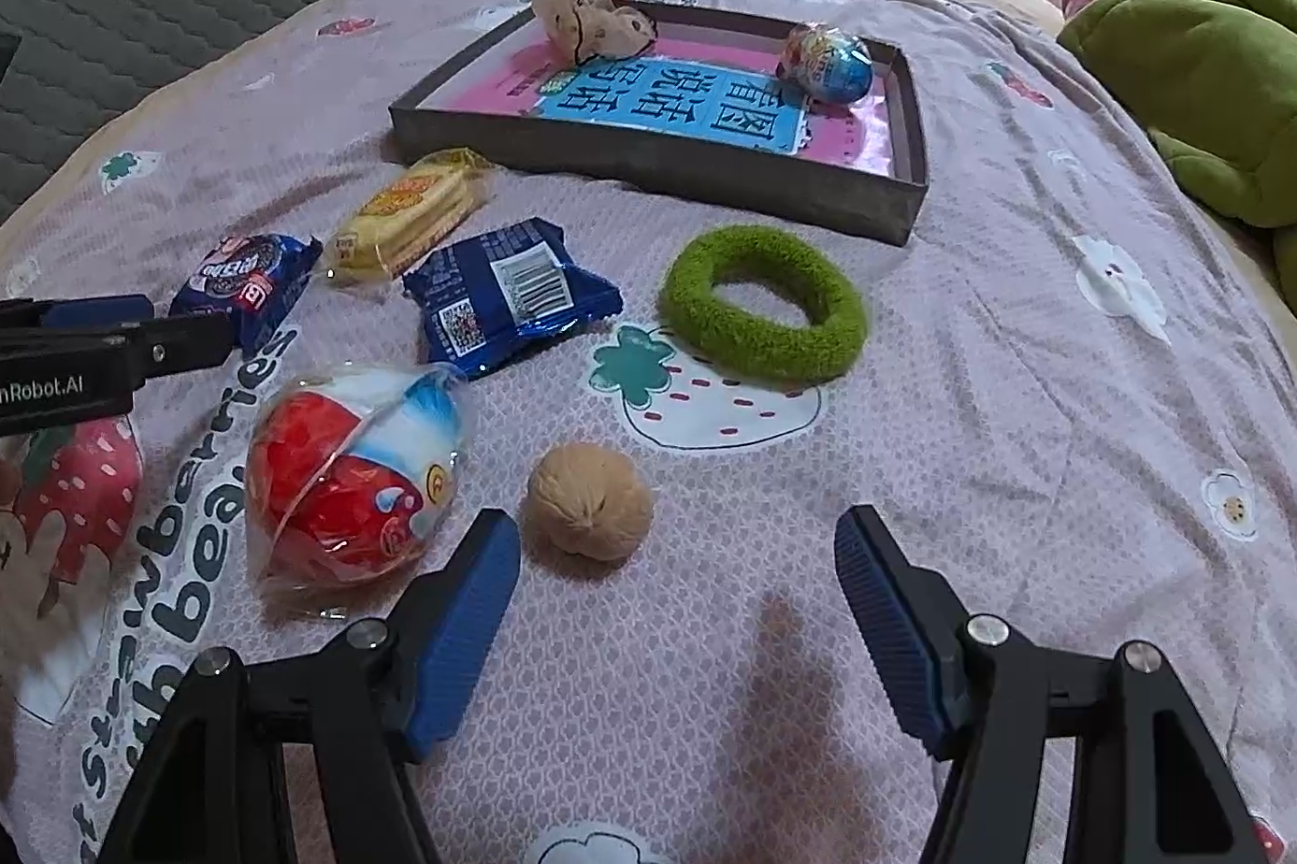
In actual dimensions, is the walnut or the red egg toy near (349, 472) shorter in length? Answer: walnut
In which direction, left or right, would the red egg toy near (349, 472) need to slide to be horizontally centred in this wrist-camera image? Answer: right
For the crumpled wrapper to end up at the blue egg toy near (825, 62), does it shift right or left? Answer: right
relative to the red egg toy near (349, 472), is the walnut left or right in the picture? Answer: right
